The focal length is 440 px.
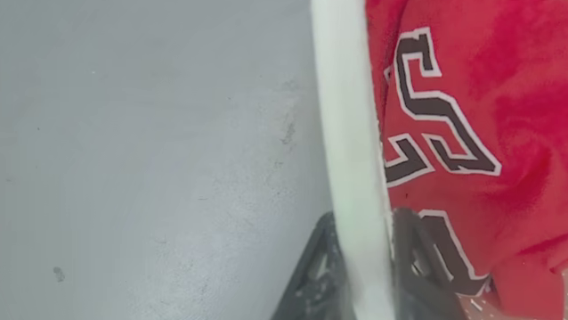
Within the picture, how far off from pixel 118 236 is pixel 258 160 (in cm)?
15.2

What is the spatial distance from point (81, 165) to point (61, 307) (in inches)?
5.44

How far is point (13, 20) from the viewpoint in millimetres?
424

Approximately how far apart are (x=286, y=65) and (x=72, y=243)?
0.257 m

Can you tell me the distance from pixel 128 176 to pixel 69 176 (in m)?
0.053

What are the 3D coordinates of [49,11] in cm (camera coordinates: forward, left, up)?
(41.7, 19.1, 12.3)

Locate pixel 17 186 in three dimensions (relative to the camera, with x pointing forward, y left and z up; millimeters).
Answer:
(445, 235, -25)

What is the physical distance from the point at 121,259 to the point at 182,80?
0.571 feet

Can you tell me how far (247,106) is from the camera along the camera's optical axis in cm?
38.7

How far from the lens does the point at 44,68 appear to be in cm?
42.6

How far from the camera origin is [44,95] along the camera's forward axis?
43.0 centimetres

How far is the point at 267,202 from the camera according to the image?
0.393m

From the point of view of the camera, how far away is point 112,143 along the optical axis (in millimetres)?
426

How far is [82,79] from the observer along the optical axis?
0.422 metres

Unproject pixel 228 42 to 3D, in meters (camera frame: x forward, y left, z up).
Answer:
(0.385, 0.043, 0.096)

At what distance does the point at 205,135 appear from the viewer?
40.4 centimetres

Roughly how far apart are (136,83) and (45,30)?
8.5 centimetres

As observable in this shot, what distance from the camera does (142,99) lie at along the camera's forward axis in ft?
1.364
